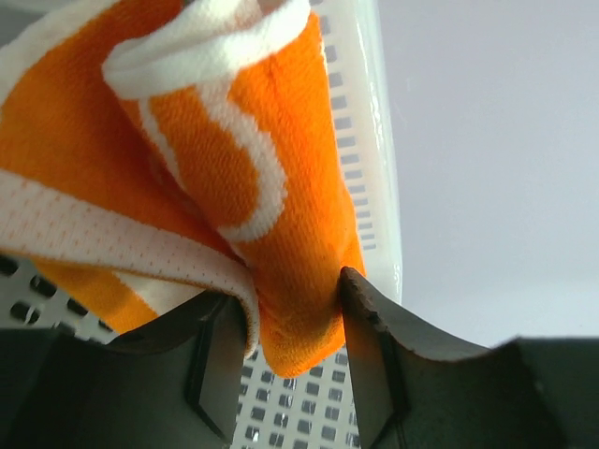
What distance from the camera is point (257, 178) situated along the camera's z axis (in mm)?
94

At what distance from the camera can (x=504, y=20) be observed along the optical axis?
16.1cm

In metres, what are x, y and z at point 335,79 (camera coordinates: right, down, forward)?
(0.013, -0.057, 0.139)

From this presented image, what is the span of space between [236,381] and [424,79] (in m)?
0.176

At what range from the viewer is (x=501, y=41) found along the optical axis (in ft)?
0.556

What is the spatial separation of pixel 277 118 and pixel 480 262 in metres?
0.324

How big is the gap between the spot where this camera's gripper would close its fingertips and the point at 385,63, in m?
0.125

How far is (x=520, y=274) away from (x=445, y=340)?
334mm

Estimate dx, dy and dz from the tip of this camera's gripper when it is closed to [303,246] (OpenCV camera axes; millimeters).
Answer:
(3, -14, -42)

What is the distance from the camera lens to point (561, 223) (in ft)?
0.889

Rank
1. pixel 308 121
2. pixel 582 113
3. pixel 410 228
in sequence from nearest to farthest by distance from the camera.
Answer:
pixel 308 121, pixel 582 113, pixel 410 228

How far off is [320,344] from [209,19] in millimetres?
108

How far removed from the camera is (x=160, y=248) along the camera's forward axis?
100mm

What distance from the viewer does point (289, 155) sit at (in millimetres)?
94

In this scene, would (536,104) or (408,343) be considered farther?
(536,104)

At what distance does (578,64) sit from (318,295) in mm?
167

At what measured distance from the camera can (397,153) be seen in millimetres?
253

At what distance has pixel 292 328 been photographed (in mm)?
126

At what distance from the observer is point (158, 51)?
0.081 m

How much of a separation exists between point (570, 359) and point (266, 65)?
0.263ft

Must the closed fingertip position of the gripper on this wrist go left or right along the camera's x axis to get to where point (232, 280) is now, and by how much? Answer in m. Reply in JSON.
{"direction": "left", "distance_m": 0.018}

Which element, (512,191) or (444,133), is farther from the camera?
(512,191)

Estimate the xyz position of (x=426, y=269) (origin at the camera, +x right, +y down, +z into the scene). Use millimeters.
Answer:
(137, 46, 397)

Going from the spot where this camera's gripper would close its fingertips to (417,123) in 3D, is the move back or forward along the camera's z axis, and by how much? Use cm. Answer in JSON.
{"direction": "forward", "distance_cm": 7.5}

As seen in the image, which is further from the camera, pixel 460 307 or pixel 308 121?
pixel 460 307

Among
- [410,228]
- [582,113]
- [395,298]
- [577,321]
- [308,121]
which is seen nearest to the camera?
[308,121]

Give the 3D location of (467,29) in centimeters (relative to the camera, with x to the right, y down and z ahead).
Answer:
(7.8, -9.3, 16.9)
